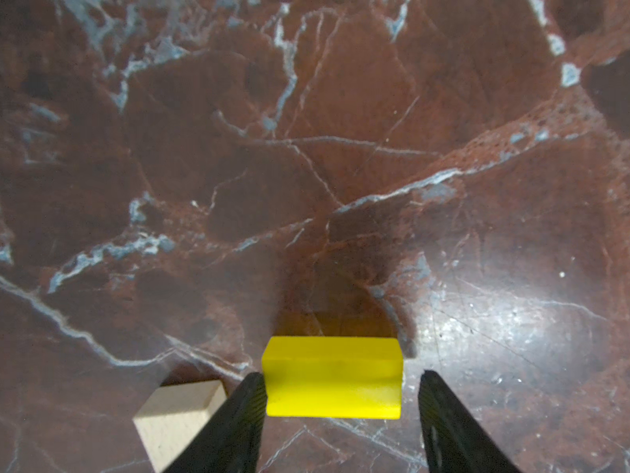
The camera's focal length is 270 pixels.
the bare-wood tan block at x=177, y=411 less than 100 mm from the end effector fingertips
Yes.
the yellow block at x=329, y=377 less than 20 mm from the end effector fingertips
Yes.
